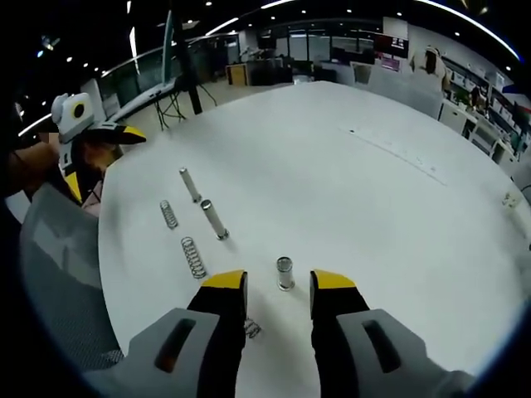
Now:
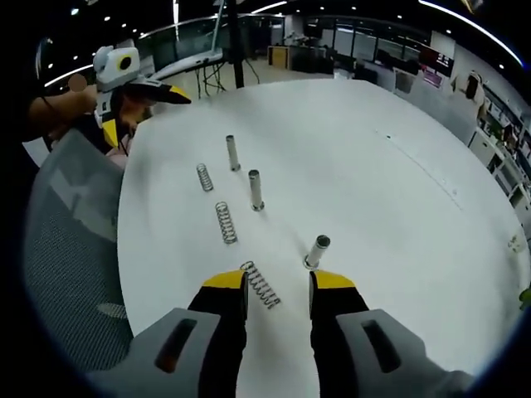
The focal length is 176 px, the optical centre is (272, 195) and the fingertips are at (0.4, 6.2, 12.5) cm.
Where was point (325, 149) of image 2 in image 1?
[287, 160]
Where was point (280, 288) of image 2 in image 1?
[257, 317]
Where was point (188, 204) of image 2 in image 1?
[157, 244]
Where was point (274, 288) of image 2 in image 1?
[251, 318]
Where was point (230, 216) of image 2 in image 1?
[196, 251]
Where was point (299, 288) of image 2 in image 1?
[278, 313]
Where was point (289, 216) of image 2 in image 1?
[255, 240]
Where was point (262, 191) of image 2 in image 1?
[221, 220]
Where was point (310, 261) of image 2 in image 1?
[284, 283]
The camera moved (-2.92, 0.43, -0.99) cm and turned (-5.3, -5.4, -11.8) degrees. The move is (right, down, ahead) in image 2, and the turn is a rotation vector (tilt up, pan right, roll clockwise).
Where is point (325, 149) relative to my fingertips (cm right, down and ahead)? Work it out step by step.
Match in image 1: (287, 160)
Lens distortion: too large to triangulate
Estimated depth ~ 30.2 cm
Right of the camera ~ 9.6 cm
Down from the camera ~ -8.4 cm
From the fingertips = (right, down, depth) - fingertips = (9.6, -8.4, 30.2) - (0.4, 6.2, 12.5) = (9.2, -14.6, 17.7) cm
If I closed now, would that point be between the fingertips? no
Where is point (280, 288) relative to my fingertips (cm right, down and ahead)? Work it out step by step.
Match in image 1: (257, 317)
Lens distortion: too large to triangulate
Estimated depth ~ 15.6 cm
Right of the camera ~ 0.7 cm
Down from the camera ~ 9.2 cm
From the fingertips = (right, down, depth) - fingertips = (0.7, 9.2, 15.6) - (0.4, 6.2, 12.5) = (0.3, 3.0, 3.1) cm
If I closed now, would that point be between the fingertips? no
